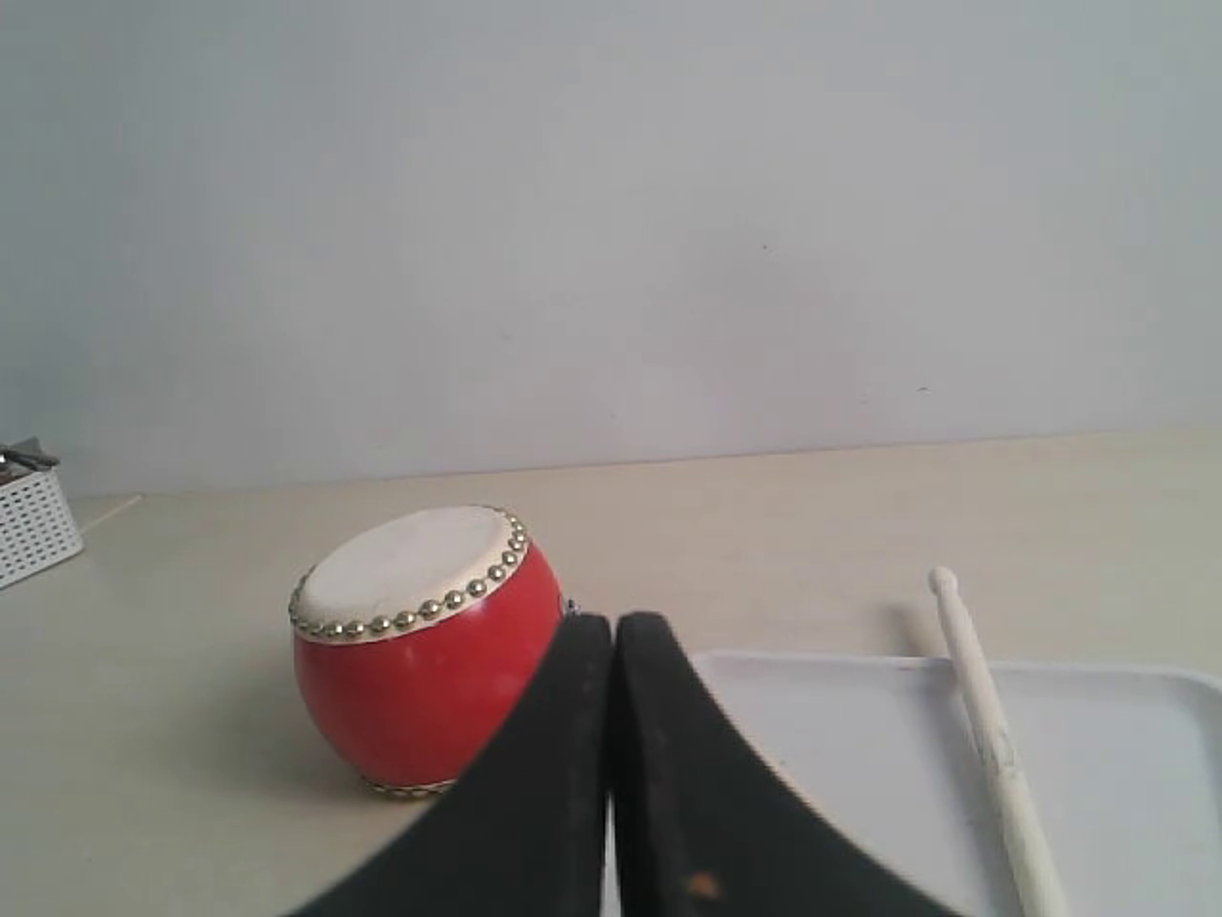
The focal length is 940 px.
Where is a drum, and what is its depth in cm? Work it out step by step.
Position in the image: (421, 648)
Edges: (321, 735), (526, 529)
Size in the image = √((526 - 321)² + (735 - 529)²) = 291 px
True size ≈ 12.4 cm
Distance = focal length · true size / size in the image = 940 · 12.4 / 291 = 40.1 cm
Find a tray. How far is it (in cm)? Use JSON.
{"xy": [1125, 767], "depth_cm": 37.0}
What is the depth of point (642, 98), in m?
0.634
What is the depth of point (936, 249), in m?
0.613
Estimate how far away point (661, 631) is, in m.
0.107
